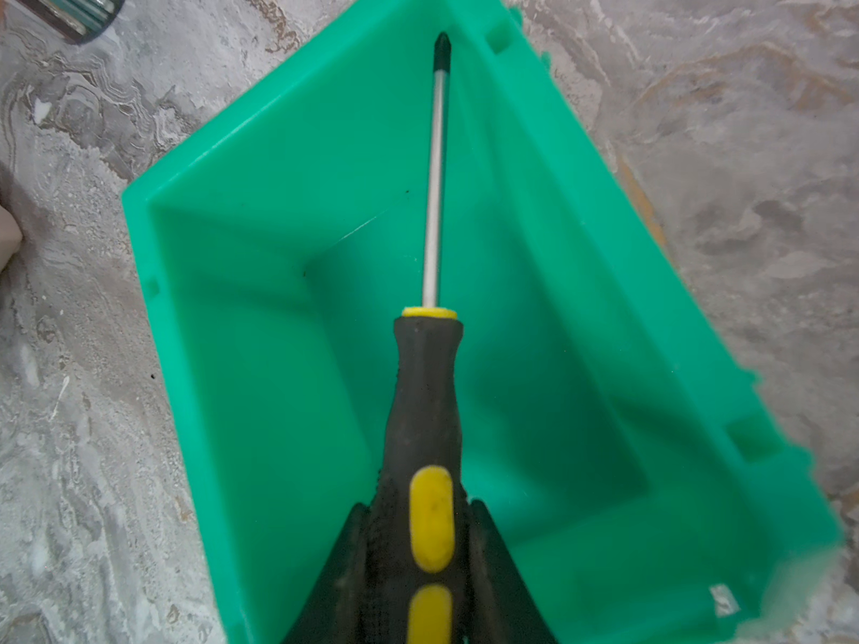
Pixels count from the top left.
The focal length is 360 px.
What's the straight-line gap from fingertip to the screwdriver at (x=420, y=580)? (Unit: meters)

approximately 0.028 meters

